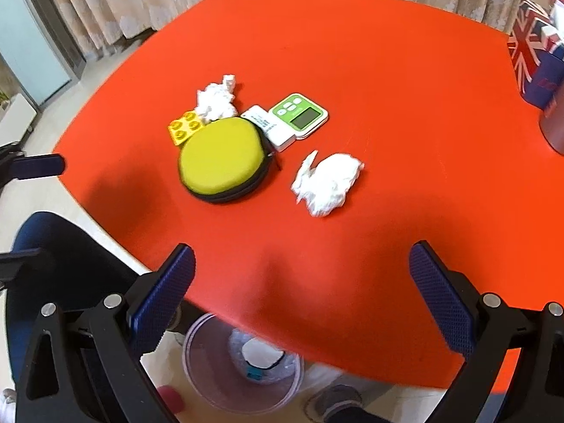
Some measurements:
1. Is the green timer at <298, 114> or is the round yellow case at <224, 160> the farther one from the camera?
The green timer, it's more distant.
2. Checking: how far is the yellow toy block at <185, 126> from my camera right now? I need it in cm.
The depth is 23.4 centimetres.
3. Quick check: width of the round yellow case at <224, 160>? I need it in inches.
Roughly 3.0 inches.
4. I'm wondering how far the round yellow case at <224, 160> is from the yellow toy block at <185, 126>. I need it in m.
Close to 0.073 metres.
